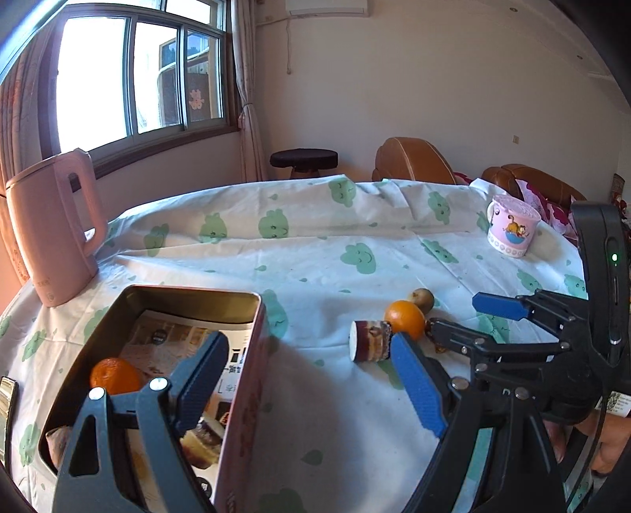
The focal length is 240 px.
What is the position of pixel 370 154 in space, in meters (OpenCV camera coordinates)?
(0.620, -1.155, 2.153)

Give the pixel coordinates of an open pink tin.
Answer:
[252,316]

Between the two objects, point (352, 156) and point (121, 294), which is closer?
point (121, 294)

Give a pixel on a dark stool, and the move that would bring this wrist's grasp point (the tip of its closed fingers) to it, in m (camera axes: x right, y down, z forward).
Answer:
(304, 160), offset (-0.036, -0.926, 1.692)

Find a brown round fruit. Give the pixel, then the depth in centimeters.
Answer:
(422, 300), 21.2 centimeters

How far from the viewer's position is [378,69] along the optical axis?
5.333 ft

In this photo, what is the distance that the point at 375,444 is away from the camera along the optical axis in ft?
0.411

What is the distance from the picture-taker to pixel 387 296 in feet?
0.800

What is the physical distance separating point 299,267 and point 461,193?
0.359 metres

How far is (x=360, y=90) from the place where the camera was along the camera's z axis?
1.799 m

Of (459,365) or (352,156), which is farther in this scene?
(352,156)

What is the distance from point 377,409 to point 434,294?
0.495 ft

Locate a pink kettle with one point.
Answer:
[51, 229]

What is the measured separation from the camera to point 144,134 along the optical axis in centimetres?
101.0

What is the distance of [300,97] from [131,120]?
64.89 inches

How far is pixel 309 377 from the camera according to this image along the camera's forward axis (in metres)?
0.173

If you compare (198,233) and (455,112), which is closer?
(198,233)

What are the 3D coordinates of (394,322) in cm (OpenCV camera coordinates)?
(7.1, 4.3, 18.8)

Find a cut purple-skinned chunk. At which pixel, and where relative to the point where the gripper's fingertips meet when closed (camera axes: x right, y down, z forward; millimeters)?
(369, 341), offset (44, 18, 36)

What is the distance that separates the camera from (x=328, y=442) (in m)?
0.130

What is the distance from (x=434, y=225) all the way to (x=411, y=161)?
99.3 cm

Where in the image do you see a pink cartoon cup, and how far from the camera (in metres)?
(513, 227), 0.283 metres

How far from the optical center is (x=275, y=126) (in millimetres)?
2139
